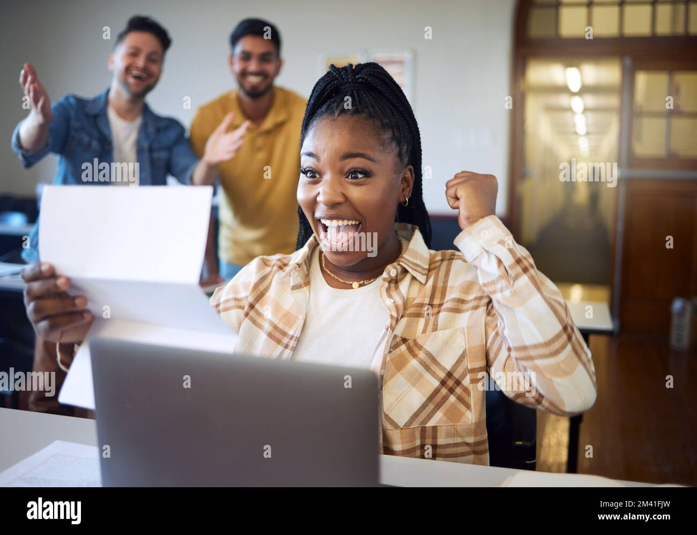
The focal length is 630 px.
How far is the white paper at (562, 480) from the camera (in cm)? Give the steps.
Endpoints: (501, 484), (624, 484)
True span ≈ 16.3 cm
Apparent span = 624 - 501 = 123 px
Distance = focal length * true span / apparent span = 630 * 16.3 / 123 = 83.5 cm
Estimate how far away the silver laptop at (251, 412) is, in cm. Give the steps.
Endpoints: (95, 411), (379, 411)
True span ≈ 28.6 cm
Apparent span = 379 - 95 = 284 px
Distance = focal length * true span / apparent span = 630 * 28.6 / 284 = 63.4 cm
